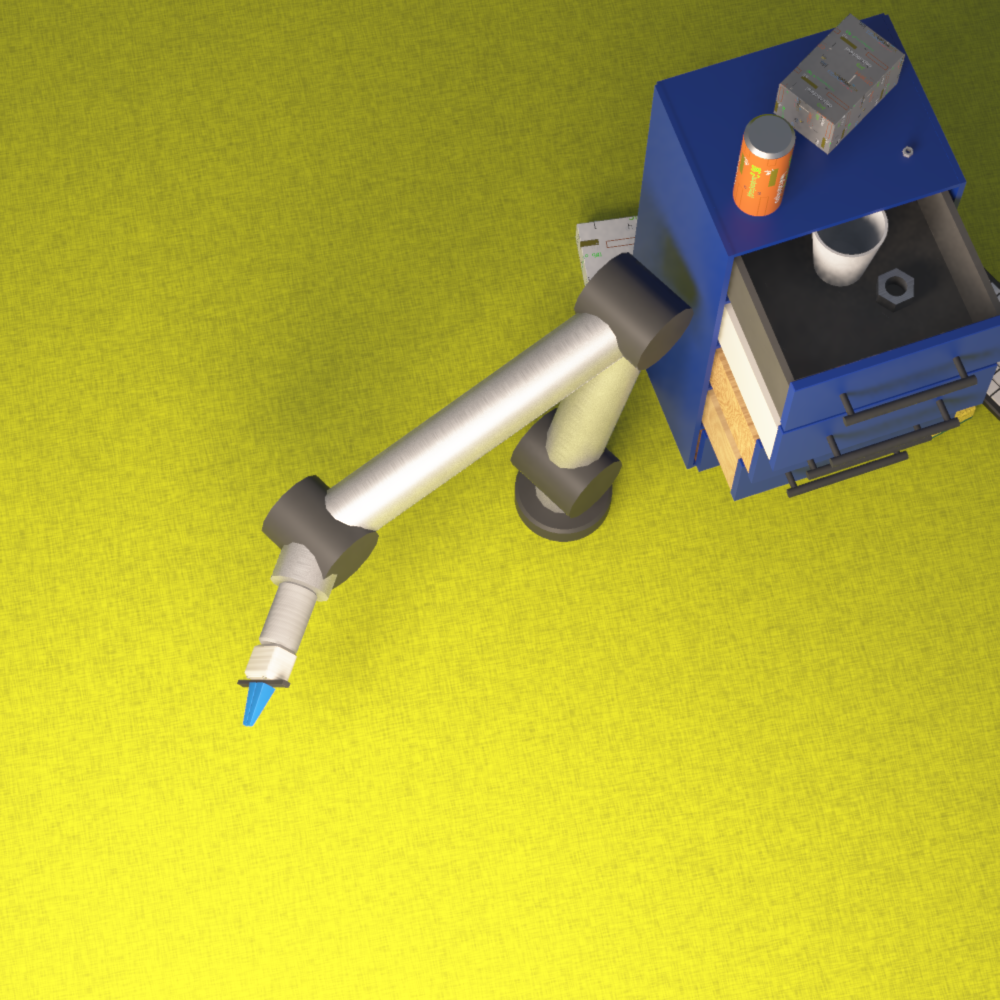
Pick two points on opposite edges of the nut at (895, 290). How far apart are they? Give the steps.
Physical size: about 4.8 cm
Edges: (895, 269), (895, 311)
Size in the image = 311 - 269 = 42 px
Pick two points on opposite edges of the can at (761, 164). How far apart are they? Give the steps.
Physical size: about 5.2 cm
Edges: (739, 160), (788, 170)
Size in the image = sqrt((788 - 739)^2 + (170 - 160)^2) = 50 px
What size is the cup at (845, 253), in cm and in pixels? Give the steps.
Physical size: about 7.6 cm
Edges: (814, 263), (882, 242)
Size in the image = sqrt((882 - 814)^2 + (263 - 242)^2) = 71 px
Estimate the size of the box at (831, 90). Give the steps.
Physical size: about 13.4 cm
Edges: (794, 128), (883, 38)
Size in the image = sqrt((883 - 794)^2 + (128 - 38)^2) = 127 px
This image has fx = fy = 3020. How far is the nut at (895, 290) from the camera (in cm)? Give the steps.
Distance from the camera = focal length * physical size / size in the image = 3020 * 4.8 / 42 = 345.1 cm
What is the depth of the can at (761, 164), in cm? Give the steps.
Distance from the camera = focal length * physical size / size in the image = 3020 * 5.2 / 50 = 314.1 cm
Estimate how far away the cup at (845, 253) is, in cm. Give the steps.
Distance from the camera = focal length * physical size / size in the image = 3020 * 7.6 / 71 = 323.3 cm
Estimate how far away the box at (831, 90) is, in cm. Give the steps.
Distance from the camera = focal length * physical size / size in the image = 3020 * 13.4 / 127 = 318.6 cm
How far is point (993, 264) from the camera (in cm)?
385.6
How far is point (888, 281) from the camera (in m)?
3.31
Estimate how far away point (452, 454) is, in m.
3.40
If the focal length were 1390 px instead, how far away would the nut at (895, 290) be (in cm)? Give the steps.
Distance from the camera = focal length * physical size / size in the image = 1390 * 4.8 / 42 = 158.9 cm
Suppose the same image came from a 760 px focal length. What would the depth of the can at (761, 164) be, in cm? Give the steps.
Distance from the camera = focal length * physical size / size in the image = 760 * 5.2 / 50 = 79.0 cm
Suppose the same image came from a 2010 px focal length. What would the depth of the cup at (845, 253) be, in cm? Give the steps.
Distance from the camera = focal length * physical size / size in the image = 2010 * 7.6 / 71 = 215.2 cm
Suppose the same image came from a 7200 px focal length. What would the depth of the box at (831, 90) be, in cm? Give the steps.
Distance from the camera = focal length * physical size / size in the image = 7200 * 13.4 / 127 = 759.7 cm
